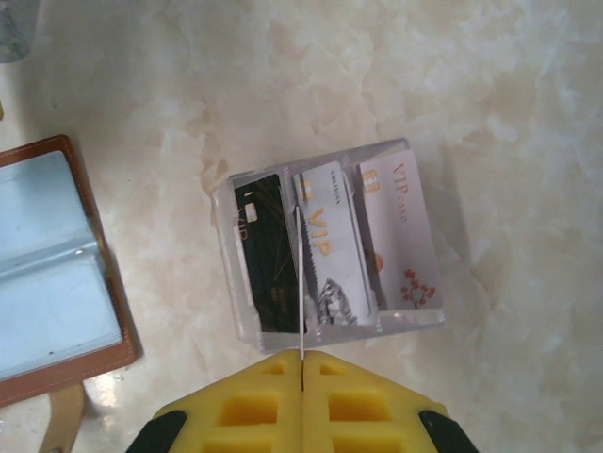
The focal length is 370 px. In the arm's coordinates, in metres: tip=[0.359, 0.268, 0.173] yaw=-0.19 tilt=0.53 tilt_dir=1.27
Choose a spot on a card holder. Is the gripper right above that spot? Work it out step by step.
Card holder: at (66, 329)
Going straight down, the gripper lands at: (287, 307)
Error right in the picture ≈ -0.140 m
Error up in the picture ≈ -0.017 m
Picture right, in the arm's axes = (cos(yaw), sin(yaw)) = (cos(-0.19), sin(-0.19)) = (0.982, -0.189)
Picture up, in the arm's axes = (-sin(yaw), cos(yaw)) = (0.189, 0.982)
Move = error right × picture right + error up × picture up = -0.140 × (0.982, -0.189) + (-0.017) × (0.189, 0.982) = (-0.141, 0.010) m
New position = tip + move = (0.359, 0.268) + (-0.141, 0.010) = (0.218, 0.278) m
Distance to move = √((-0.141)² + 0.010²) = 0.141 m
Lined up (within 0.02 m)? 0.141 ≥ 0.02, so no
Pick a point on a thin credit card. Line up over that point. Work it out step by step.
Thin credit card: at (262, 226)
Going straight down, the gripper lands at: (287, 307)
Error right in the picture ≈ -0.015 m
Error up in the picture ≈ 0.047 m
Picture right, in the arm's axes = (cos(yaw), sin(yaw)) = (cos(-0.19), sin(-0.19)) = (0.982, -0.189)
Picture up, in the arm's axes = (-sin(yaw), cos(yaw)) = (0.189, 0.982)
Move = error right × picture right + error up × picture up = -0.015 × (0.982, -0.189) + 0.047 × (0.189, 0.982) = (-0.006, 0.049) m
New position = tip + move = (0.359, 0.268) + (-0.006, 0.049) = (0.353, 0.317) m
Distance to move = √((-0.006)² + 0.049²) = 0.049 m
Lined up to begin with (within 0.02 m)? 0.049 ≥ 0.02, so no
